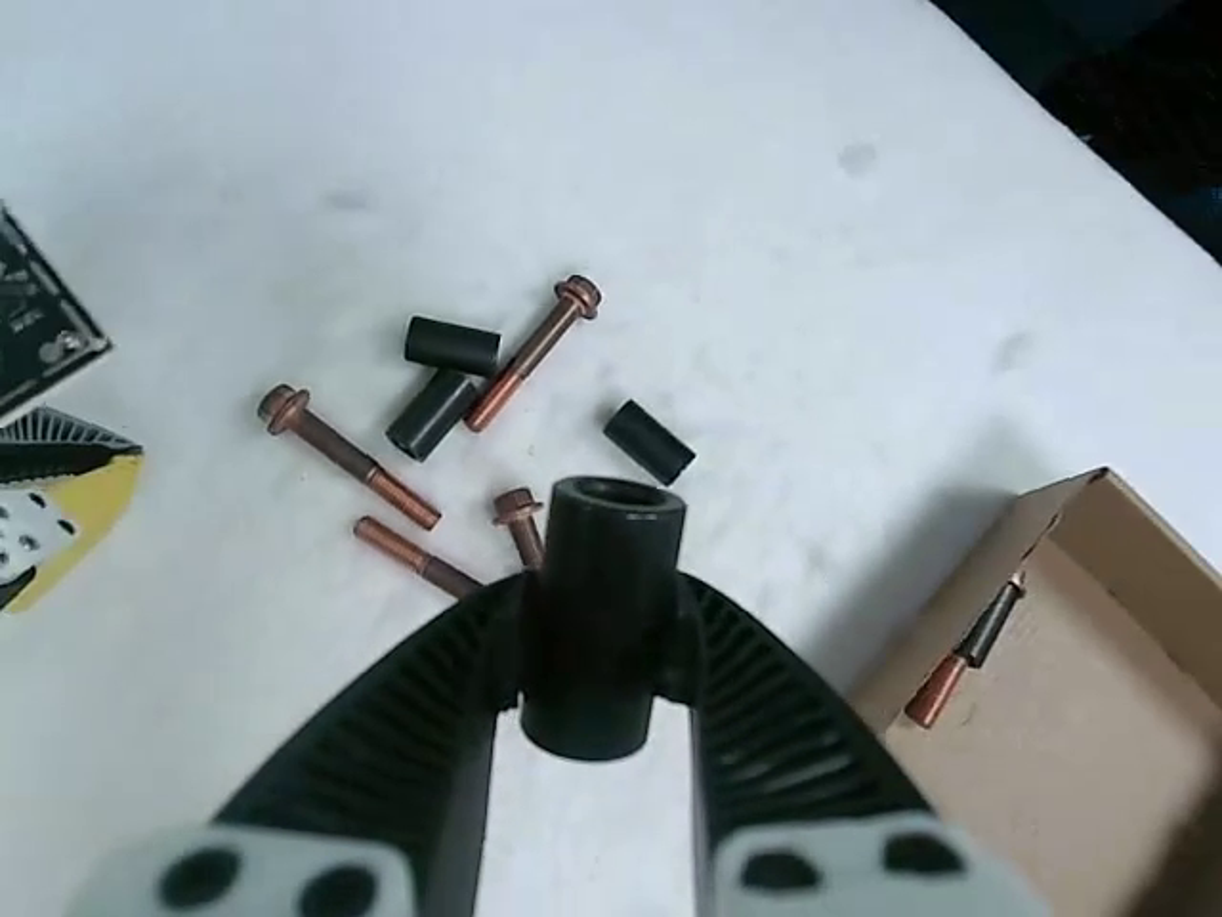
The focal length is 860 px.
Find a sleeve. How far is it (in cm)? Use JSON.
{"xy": [608, 575], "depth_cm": 11.0}
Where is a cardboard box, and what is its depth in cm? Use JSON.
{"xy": [1125, 736], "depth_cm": 34.0}
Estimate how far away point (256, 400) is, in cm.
31.1
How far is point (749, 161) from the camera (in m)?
0.37
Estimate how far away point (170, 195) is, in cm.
32.2
